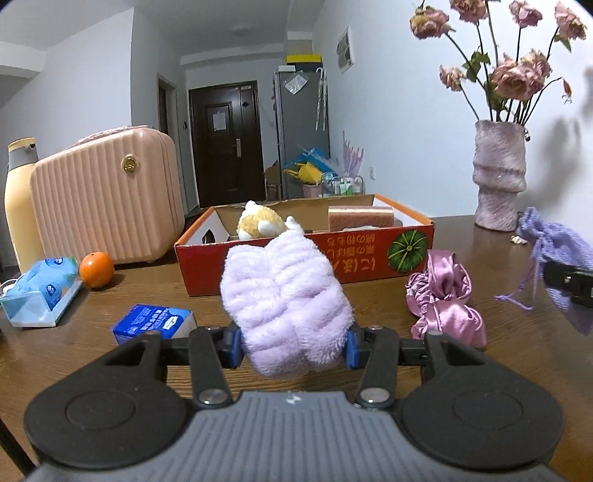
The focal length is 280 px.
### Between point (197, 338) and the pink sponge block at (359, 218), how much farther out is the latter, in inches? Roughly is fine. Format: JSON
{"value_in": 12}

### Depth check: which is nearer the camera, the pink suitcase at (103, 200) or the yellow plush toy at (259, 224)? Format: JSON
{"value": "yellow plush toy"}

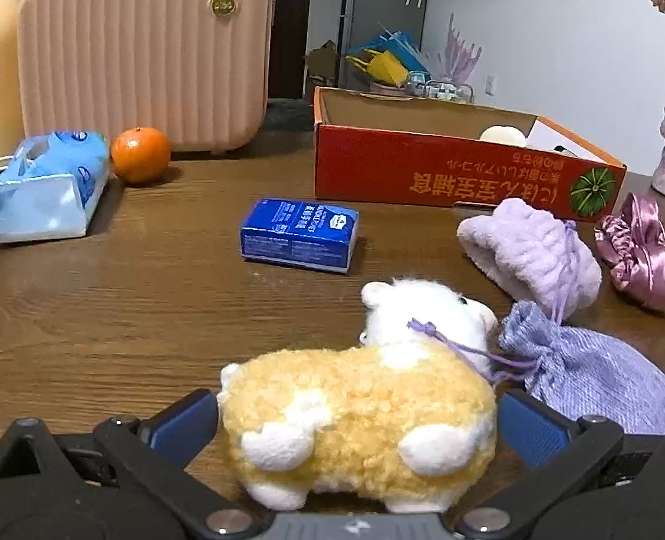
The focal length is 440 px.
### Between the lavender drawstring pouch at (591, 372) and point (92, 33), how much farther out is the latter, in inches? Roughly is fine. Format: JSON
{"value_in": 8}

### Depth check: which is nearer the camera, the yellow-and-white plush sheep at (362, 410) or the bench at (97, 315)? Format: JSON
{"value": "yellow-and-white plush sheep"}

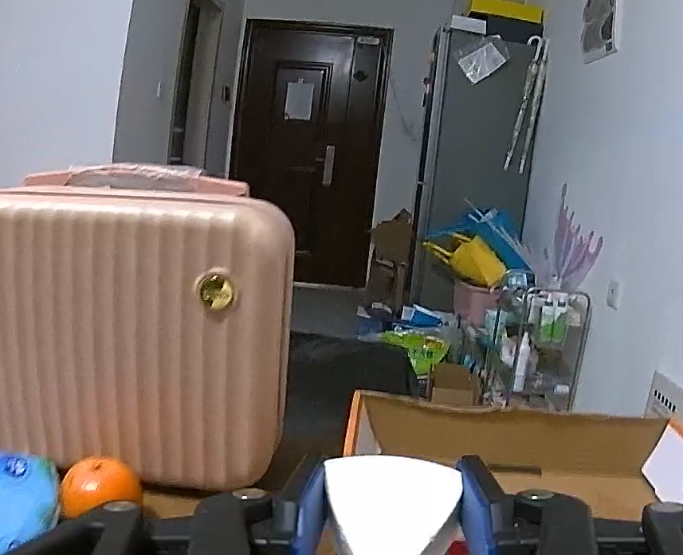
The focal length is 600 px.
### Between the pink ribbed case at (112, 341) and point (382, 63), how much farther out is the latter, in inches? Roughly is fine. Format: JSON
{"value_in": 161}

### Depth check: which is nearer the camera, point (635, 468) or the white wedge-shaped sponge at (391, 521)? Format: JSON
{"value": "white wedge-shaped sponge at (391, 521)"}

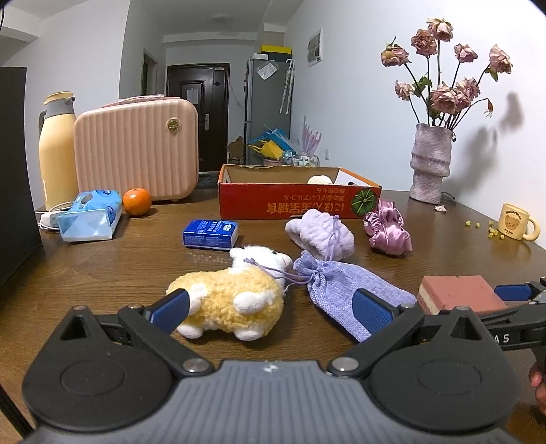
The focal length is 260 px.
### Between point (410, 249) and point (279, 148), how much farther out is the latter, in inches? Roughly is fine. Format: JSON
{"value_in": 90}

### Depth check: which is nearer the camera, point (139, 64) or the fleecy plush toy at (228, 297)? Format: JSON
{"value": "fleecy plush toy at (228, 297)"}

